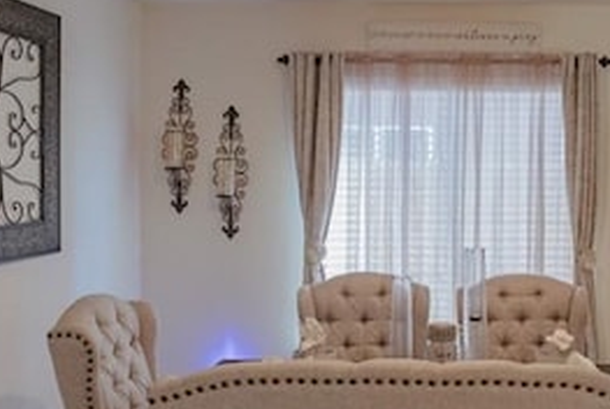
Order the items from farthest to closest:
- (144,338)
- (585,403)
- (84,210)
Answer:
(84,210) > (144,338) > (585,403)

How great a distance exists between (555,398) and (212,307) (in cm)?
305

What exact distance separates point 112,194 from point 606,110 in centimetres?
267

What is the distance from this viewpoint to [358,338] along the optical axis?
3565 mm

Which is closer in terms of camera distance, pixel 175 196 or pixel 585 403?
pixel 585 403

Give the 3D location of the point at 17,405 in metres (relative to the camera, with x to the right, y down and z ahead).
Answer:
(-1.12, 0.80, 3.45)

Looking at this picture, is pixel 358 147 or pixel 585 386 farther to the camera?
pixel 358 147

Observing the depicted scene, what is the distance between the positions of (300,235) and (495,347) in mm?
1431

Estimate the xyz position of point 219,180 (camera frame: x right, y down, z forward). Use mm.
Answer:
(-446, -136, 4477)

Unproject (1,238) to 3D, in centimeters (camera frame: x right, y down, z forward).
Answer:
(-112, 12, 325)

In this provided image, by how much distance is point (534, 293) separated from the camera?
11.3 ft

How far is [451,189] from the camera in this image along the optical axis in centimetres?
426

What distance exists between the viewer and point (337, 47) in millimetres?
4391

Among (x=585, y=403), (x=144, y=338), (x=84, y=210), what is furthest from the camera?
(x=84, y=210)

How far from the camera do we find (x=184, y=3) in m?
4.50

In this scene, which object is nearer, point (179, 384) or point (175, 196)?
point (179, 384)

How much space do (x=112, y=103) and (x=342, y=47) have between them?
1.23 meters

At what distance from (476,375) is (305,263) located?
260 cm

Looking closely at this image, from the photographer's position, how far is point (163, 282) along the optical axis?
184 inches

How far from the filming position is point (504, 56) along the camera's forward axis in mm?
4195

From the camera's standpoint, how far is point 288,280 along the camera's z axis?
450cm

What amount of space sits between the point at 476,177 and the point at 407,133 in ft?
1.48

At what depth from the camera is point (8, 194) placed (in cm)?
331
